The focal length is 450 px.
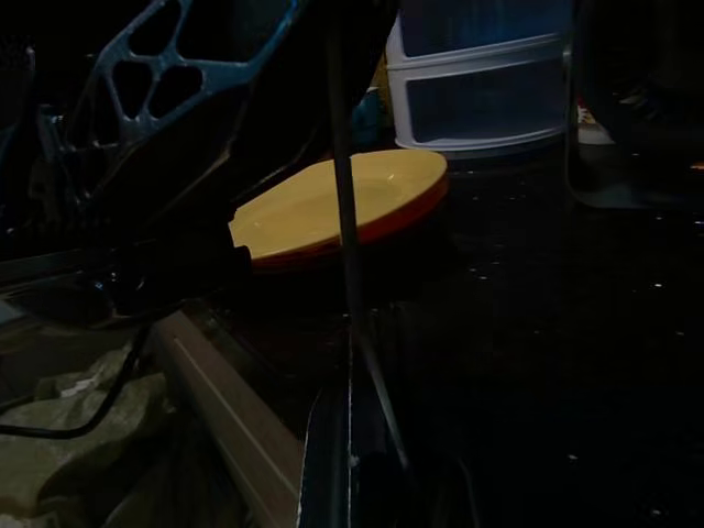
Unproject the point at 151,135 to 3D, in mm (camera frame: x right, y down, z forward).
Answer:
(-30, -17, 68)

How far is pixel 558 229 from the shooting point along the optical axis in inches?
11.47

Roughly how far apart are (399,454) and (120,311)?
59 mm

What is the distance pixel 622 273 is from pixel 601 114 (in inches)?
6.17

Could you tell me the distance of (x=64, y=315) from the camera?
0.287ft

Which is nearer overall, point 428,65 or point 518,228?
point 518,228

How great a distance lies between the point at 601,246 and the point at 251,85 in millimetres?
255

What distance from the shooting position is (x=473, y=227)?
0.318 meters

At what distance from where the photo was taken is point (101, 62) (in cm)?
7.0

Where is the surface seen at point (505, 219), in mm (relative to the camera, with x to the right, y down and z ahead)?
(112, -23, 326)

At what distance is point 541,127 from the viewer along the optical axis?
1.685ft

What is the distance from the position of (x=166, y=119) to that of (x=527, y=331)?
0.517 feet

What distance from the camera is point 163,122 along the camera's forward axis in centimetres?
6.7

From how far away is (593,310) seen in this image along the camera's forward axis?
0.206 metres

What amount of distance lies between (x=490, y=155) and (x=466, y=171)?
0.223 feet

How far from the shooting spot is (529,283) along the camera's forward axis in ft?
0.713

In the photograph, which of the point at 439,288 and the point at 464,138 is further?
the point at 464,138

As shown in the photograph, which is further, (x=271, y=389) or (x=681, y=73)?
(x=681, y=73)

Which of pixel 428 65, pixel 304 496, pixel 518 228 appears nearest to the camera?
pixel 304 496

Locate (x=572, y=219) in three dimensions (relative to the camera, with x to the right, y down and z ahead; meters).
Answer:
(0.151, -0.021, 0.305)

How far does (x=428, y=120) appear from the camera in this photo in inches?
22.07

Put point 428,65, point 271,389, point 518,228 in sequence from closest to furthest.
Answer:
point 271,389 < point 518,228 < point 428,65
